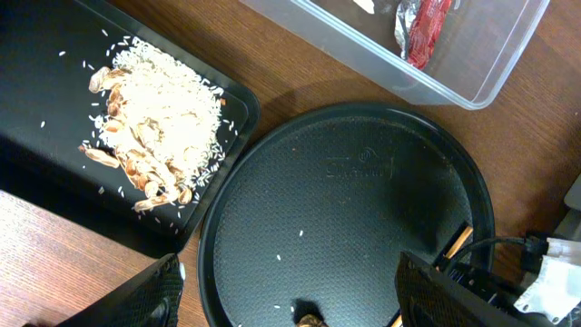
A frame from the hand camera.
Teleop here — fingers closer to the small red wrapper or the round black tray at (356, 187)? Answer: The round black tray.
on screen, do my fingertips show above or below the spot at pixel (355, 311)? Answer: Above.
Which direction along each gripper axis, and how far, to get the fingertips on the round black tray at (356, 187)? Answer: Right: 3.0 inches, then down: 4.2 inches, then forward: 9.1 inches.
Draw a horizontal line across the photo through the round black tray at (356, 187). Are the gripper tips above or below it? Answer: Below.
